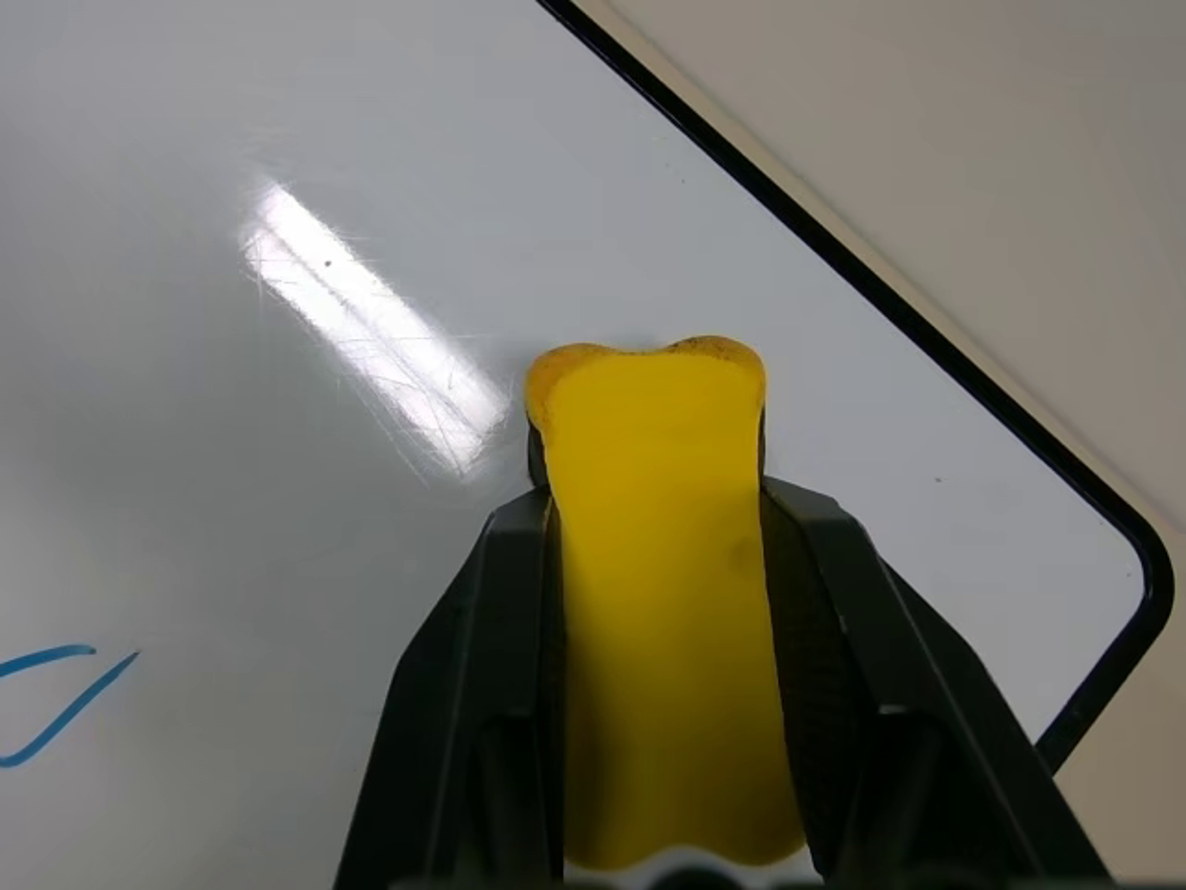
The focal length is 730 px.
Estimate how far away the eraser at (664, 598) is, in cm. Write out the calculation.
Real size ≈ 6.1 cm
Opposite edges: (644, 351), (685, 848)
Size in the image = sqrt((685 - 644)^2 + (848 - 351)^2) = 499 px
Depth = focal length * real size / size in the image = 730 * 6.1 / 499 = 8.9 cm
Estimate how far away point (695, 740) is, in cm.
8.3
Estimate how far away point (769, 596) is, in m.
0.09
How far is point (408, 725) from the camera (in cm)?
6.2
